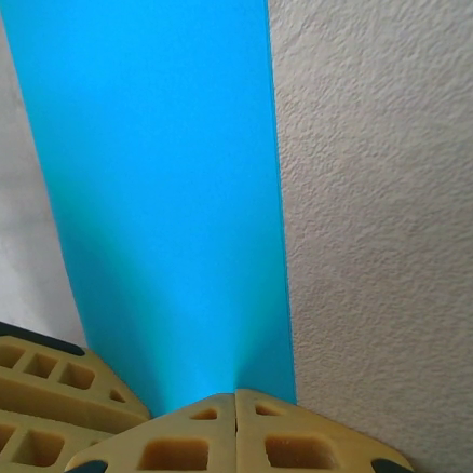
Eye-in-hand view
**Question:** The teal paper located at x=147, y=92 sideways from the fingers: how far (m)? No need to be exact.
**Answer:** Left by 0.02 meters

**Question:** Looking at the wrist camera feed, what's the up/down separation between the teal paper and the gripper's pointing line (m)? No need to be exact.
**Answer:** Up by 0.06 meters

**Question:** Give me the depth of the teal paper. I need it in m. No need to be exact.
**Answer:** 0.08 meters

